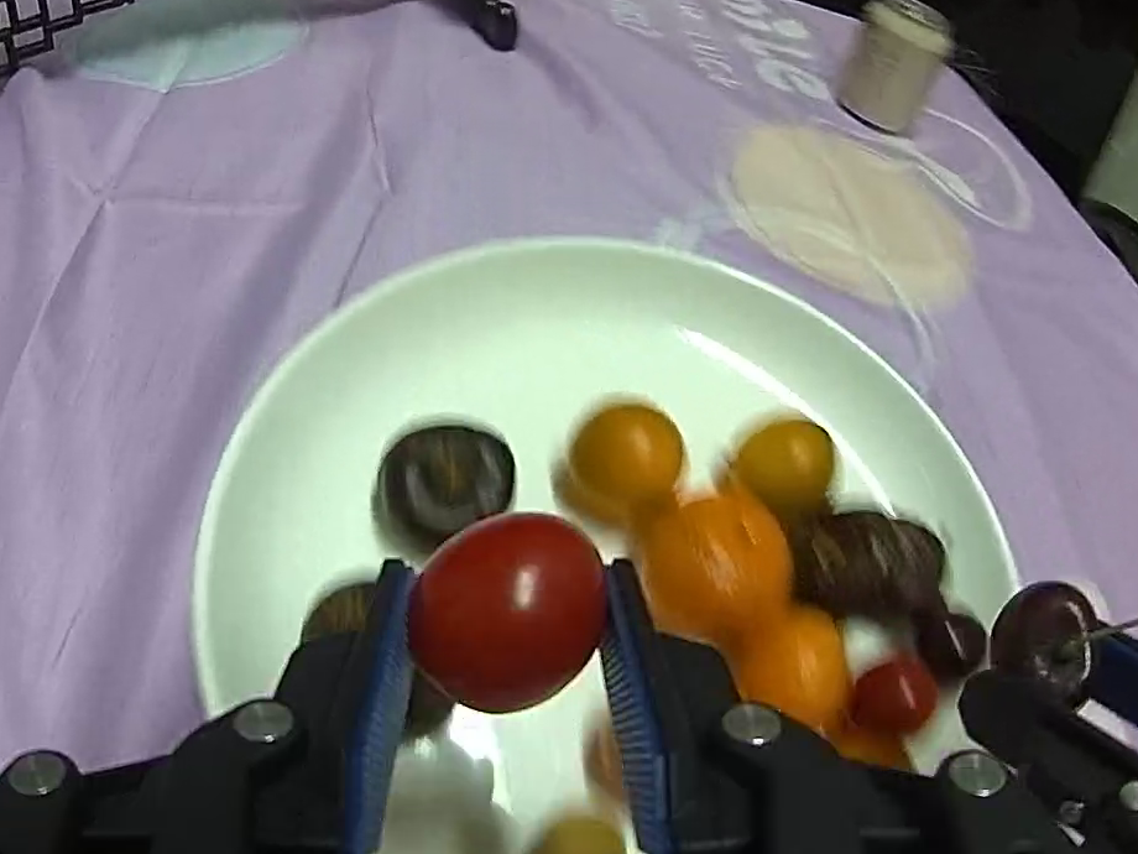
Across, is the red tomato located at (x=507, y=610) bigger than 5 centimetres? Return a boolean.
False
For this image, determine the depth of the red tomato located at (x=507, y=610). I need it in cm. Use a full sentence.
From the lens, the red tomato located at (x=507, y=610) is about 10.5 centimetres away.
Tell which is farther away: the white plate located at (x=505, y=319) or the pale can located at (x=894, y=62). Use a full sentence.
From the camera's viewpoint, the farther of the white plate located at (x=505, y=319) and the pale can located at (x=894, y=62) is the pale can.
